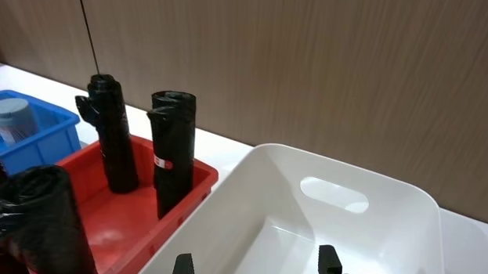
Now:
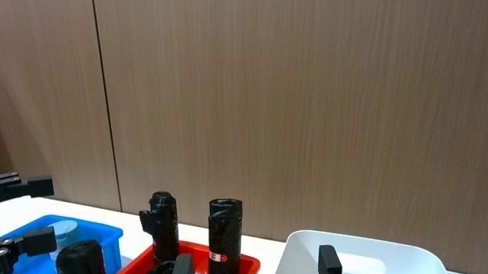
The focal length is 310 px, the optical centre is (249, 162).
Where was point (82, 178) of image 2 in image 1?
[60, 52]
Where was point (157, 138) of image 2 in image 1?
[131, 7]
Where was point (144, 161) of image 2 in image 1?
[119, 37]
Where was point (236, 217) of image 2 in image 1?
[184, 117]
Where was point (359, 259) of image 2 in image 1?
[338, 189]
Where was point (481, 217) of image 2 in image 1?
out of view
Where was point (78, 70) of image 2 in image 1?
out of view
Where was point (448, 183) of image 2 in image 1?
out of view
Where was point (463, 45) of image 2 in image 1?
out of view
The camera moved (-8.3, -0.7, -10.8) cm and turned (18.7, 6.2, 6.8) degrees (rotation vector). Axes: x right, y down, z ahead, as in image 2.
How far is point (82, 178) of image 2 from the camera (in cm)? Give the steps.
Same point in image 1: (60, 52)
Lens distortion: small
Without the rotation = (60, 52) rotated by (-18.7, -6.2, -6.8) degrees = (15, 179)
Disparity in x = 15 - 82 = -67 px
Pixels from centre = 15 - 249 = -234 px
Depth = (focal length * move right - pixels from centre * move ahead) / disparity = (310 * (-8.3) - (-234) * (-10.8)) / (-67) = (-2573 - 2527.2) / (-67) = -5100.2 / (-67) = 76.1 cm
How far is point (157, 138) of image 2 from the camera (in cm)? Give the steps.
Same point in image 1: (131, 7)
Lens distortion: small
Without the rotation = (131, 7) rotated by (-18.7, -6.2, -6.8) degrees = (93, 130)
Disparity in x = 93 - 157 = -64 px
Pixels from centre = 93 - 249 = -156 px
Depth = (focal length * move right - pixels from centre * move ahead) / disparity = (310 * (-8.3) - (-156) * (-10.8)) / (-64) = (-2573 - 1684.8) / (-64) = -4257.8 / (-64) = 66.5 cm
